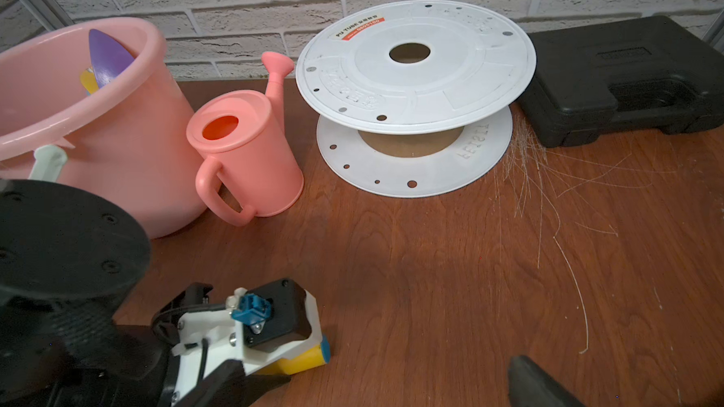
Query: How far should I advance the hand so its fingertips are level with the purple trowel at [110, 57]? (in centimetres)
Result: 28.6 cm
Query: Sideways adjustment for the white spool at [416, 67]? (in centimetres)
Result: 4.4 cm to the right
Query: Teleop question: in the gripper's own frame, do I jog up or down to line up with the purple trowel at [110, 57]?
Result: up
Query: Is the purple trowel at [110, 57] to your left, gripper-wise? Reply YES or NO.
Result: YES
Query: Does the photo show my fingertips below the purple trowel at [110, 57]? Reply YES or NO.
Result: YES
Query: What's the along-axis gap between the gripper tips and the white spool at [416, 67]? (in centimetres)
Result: 32.8 cm
